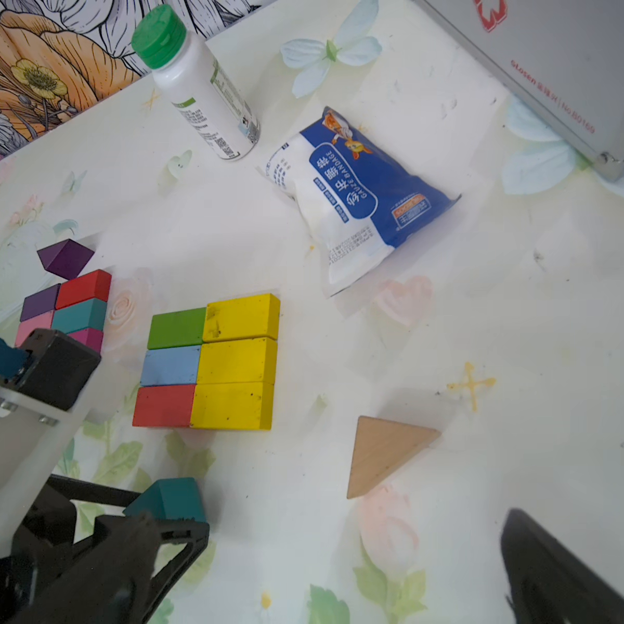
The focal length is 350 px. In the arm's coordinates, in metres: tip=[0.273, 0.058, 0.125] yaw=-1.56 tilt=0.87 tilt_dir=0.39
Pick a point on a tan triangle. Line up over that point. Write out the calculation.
Tan triangle: at (387, 443)
Where the gripper would land: (415, 488)
Gap right in the image: about -0.008 m
Gap up in the image: about 0.022 m
Image right, in the arm's axes = (cos(yaw), sin(yaw)) = (cos(-1.56), sin(-1.56)) = (0.011, -1.000)
Image up, in the arm's axes = (-sin(yaw), cos(yaw)) = (1.000, 0.011)
Move = gap right * image right + gap up * image up = -0.008 * (0.011, -1.000) + 0.022 * (1.000, 0.011) = (0.022, 0.008) m
Goal = tip + move = (0.273, 0.058) + (0.022, 0.008) = (0.295, 0.066) m
Distance to move = sqrt(0.022^2 + 0.008^2) = 0.023 m
Already lined up (within 0.02 m)? 0.023 >= 0.02, so no
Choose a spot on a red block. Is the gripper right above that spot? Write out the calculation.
Red block: at (161, 404)
Where the gripper would land: (415, 488)
Gap right in the image: about -0.189 m
Gap up in the image: about 0.051 m
Image right, in the arm's axes = (cos(yaw), sin(yaw)) = (cos(-1.56), sin(-1.56)) = (0.011, -1.000)
Image up, in the arm's axes = (-sin(yaw), cos(yaw)) = (1.000, 0.011)
Move = gap right * image right + gap up * image up = -0.189 * (0.011, -1.000) + 0.051 * (1.000, 0.011) = (0.049, 0.190) m
Goal = tip + move = (0.273, 0.058) + (0.049, 0.190) = (0.322, 0.248) m
Distance to move = sqrt(0.049^2 + 0.190^2) = 0.196 m
Lined up (within 0.02 m)? 0.196 >= 0.02, so no
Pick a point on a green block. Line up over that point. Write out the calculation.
Green block: at (176, 328)
Where the gripper would land: (415, 488)
Gap right in the image: about -0.186 m
Gap up in the image: about 0.109 m
Image right, in the arm's axes = (cos(yaw), sin(yaw)) = (cos(-1.56), sin(-1.56)) = (0.011, -1.000)
Image up, in the arm's axes = (-sin(yaw), cos(yaw)) = (1.000, 0.011)
Move = gap right * image right + gap up * image up = -0.186 * (0.011, -1.000) + 0.109 * (1.000, 0.011) = (0.107, 0.187) m
Goal = tip + move = (0.273, 0.058) + (0.107, 0.187) = (0.380, 0.245) m
Distance to move = sqrt(0.107^2 + 0.187^2) = 0.215 m
Already lined up (within 0.02 m)? 0.215 >= 0.02, so no
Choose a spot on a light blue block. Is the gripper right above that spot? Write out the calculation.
Light blue block: at (168, 365)
Where the gripper would land: (415, 488)
Gap right in the image: about -0.189 m
Gap up in the image: about 0.080 m
Image right, in the arm's axes = (cos(yaw), sin(yaw)) = (cos(-1.56), sin(-1.56)) = (0.011, -1.000)
Image up, in the arm's axes = (-sin(yaw), cos(yaw)) = (1.000, 0.011)
Move = gap right * image right + gap up * image up = -0.189 * (0.011, -1.000) + 0.080 * (1.000, 0.011) = (0.078, 0.190) m
Goal = tip + move = (0.273, 0.058) + (0.078, 0.190) = (0.351, 0.248) m
Distance to move = sqrt(0.078^2 + 0.190^2) = 0.205 m
Lined up (within 0.02 m)? 0.205 >= 0.02, so no
